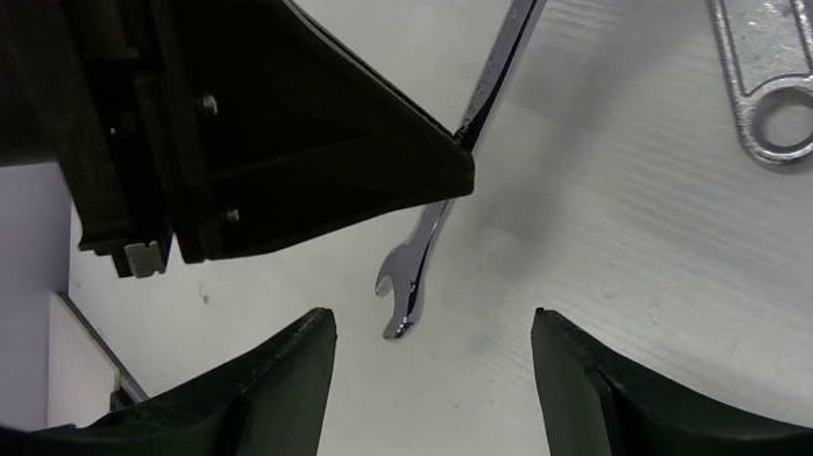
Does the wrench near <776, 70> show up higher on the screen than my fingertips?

Yes.

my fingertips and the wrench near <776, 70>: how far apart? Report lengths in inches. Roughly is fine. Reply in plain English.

Measured at the fingertips, my distance to the wrench near <776, 70> is 5in.

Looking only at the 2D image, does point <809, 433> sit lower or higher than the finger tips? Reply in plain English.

In the 2D image, point <809, 433> appears lower than the finger tips.

